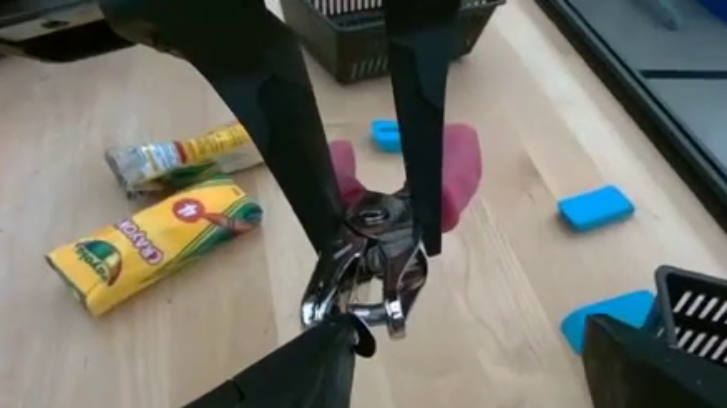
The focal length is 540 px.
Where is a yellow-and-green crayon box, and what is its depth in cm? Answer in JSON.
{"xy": [115, 262], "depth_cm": 24.6}
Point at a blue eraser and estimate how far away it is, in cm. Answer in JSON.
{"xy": [601, 206], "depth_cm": 34.4}
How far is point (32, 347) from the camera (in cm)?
23.3
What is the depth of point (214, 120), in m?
0.352
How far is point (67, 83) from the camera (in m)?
0.353
